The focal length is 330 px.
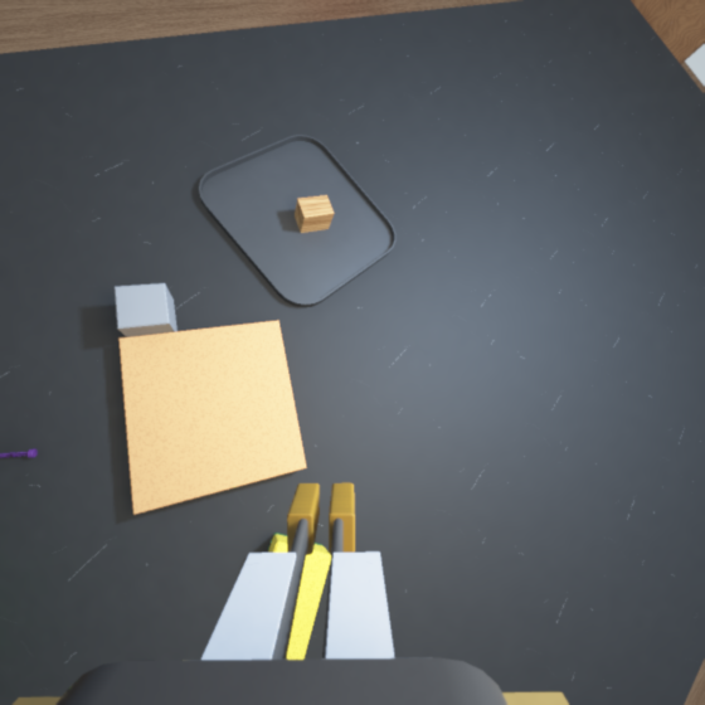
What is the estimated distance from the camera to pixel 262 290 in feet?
1.345

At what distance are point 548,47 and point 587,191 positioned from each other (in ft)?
1.364

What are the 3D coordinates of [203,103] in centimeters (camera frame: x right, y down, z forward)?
(-20.9, -34.8, 45.6)

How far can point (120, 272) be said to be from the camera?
0.366 meters

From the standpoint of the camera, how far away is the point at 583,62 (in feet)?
2.667

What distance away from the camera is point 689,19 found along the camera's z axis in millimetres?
1095

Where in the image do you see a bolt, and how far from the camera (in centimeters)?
(28, 453), 29.6 centimeters

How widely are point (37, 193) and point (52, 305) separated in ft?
0.446

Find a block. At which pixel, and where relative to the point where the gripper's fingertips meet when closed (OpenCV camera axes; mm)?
[314, 213], offset (-38, -241, 282)

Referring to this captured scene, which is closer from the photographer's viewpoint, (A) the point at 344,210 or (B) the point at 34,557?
(B) the point at 34,557

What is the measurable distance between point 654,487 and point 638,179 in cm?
67.4

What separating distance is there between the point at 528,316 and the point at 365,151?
1.224ft

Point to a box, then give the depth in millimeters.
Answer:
[207, 412], 335 millimeters

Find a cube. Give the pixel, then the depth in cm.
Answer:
[145,310], 32.2 cm

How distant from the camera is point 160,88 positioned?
44.3cm

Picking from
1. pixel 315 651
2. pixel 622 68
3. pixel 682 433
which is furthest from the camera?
pixel 622 68

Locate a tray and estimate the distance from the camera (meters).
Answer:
(272,228), 0.433 meters

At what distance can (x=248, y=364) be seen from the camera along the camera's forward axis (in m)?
0.360

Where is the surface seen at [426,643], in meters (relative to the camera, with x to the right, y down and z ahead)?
(0.081, 0.319, 0.358)

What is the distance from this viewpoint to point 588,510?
0.466 meters

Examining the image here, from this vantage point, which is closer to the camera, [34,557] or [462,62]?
[34,557]

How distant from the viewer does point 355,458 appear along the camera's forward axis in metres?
0.388
